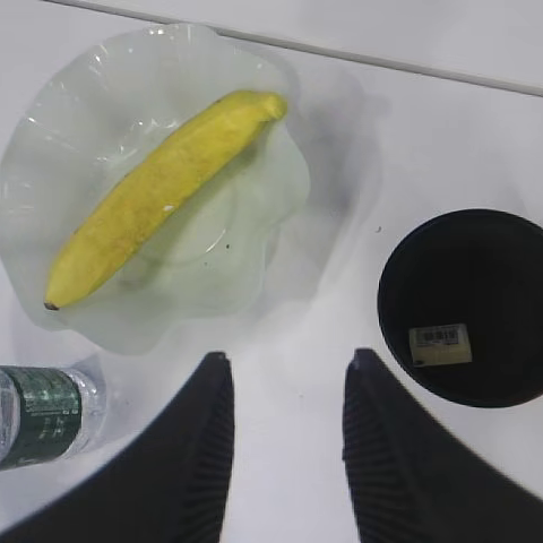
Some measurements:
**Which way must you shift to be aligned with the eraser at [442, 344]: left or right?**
right

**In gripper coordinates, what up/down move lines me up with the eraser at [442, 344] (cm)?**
down by 10.2 centimetres

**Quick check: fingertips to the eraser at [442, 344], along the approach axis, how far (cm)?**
15.7 centimetres

